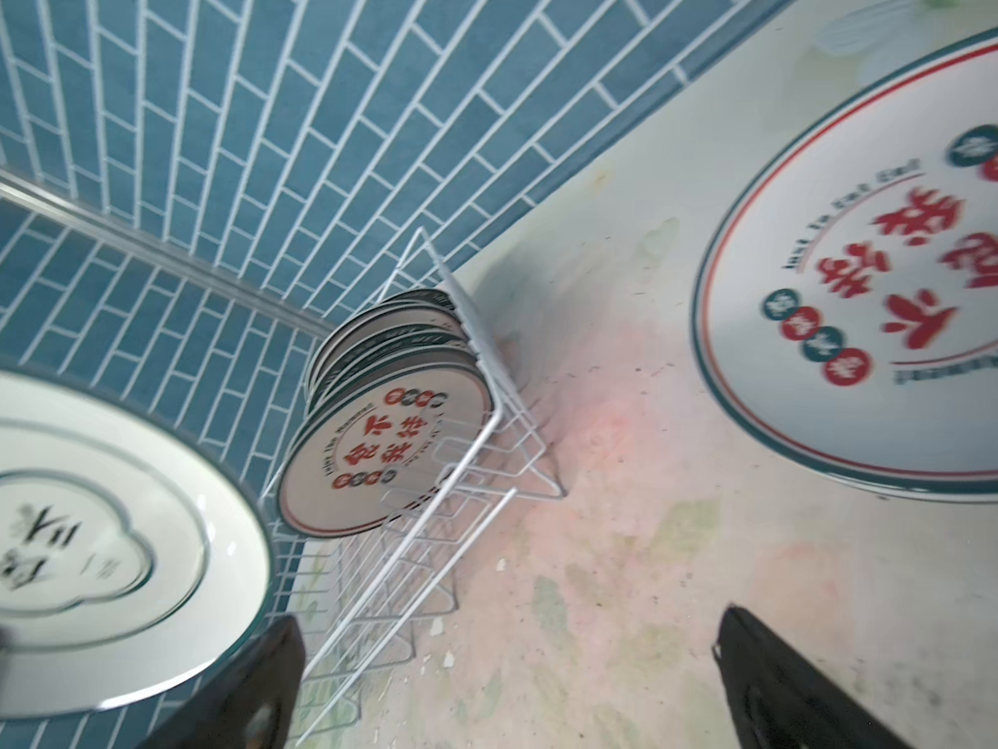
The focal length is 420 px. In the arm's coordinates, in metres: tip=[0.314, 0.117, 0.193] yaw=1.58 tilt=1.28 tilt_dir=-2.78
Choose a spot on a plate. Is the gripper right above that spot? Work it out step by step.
Plate: at (892, 310)
Spot straight below the gripper: (803, 683)
Offset right in the picture ≈ 0.100 m
Offset up in the picture ≈ 0.132 m
Picture right, in the arm's axes = (cos(yaw), sin(yaw)) = (cos(1.58), sin(1.58)) = (-0.009, 1.000)
Picture up, in the arm's axes = (-sin(yaw), cos(yaw)) = (-1.000, -0.009)
Move = offset right * picture right + offset up * picture up = 0.100 * (-0.009, 1.000) + 0.132 * (-1.000, -0.009) = (-0.133, 0.099) m
New position = tip + move = (0.314, 0.117) + (-0.133, 0.099) = (0.181, 0.216) m
Length of the move = sqrt((-0.133)^2 + 0.099^2) = 0.166 m
Lined up (within 0.02 m)? 0.166 >= 0.02, so no
